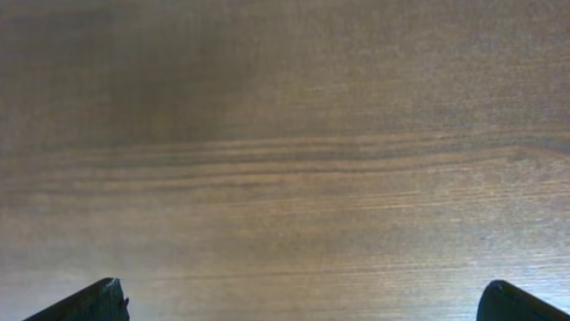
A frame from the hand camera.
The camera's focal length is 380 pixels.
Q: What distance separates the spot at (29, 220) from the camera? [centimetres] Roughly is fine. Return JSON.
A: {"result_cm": 33}
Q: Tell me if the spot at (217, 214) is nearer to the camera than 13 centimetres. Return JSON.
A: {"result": false}
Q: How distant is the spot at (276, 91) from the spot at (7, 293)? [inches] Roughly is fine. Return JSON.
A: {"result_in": 11}
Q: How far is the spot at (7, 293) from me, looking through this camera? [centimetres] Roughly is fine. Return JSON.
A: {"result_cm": 32}
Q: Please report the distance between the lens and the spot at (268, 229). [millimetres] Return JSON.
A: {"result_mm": 290}
